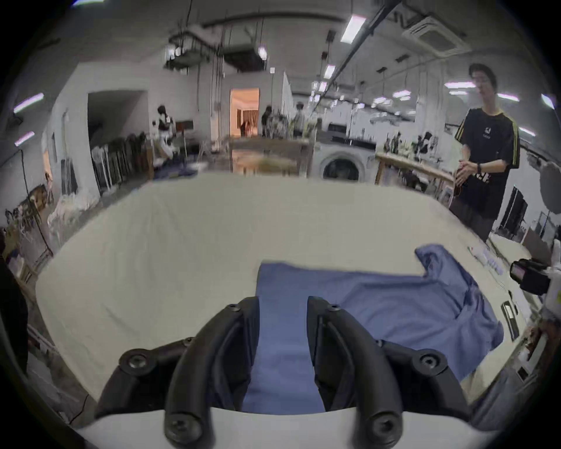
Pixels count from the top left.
am i right that the spot at pixel (198, 223) is further from camera than the spot at pixel (297, 285)
1: No
2: Yes
Answer: 2: Yes
Seen from the camera, which is farther off, the spot at pixel (284, 116) or the spot at pixel (184, 136)?
1: the spot at pixel (184, 136)
2: the spot at pixel (284, 116)
Answer: 1: the spot at pixel (184, 136)
How far does the spot at pixel (154, 257) lie from the point of view of this shot?
1: 34.1 cm
2: 62.1 cm
3: 113.0 cm
4: 205.8 cm
Answer: 1: 34.1 cm
dist the spot at pixel (228, 85) to the spot at pixel (297, 285)?
1: 2204.7 cm
2: 708.7 cm
3: 3888.6 cm
4: 1250.0 cm
Answer: 2: 708.7 cm
Estimate the camera's range to the spot at pixel (228, 85).
1: 457.1 cm
2: 718.5 cm
3: 1129.5 cm
4: 290.8 cm
Answer: 1: 457.1 cm
Compute the depth of the spot at pixel (302, 198) in camera coordinates.
1: 71.3 cm
2: 44.8 cm
3: 113.7 cm
Answer: 1: 71.3 cm
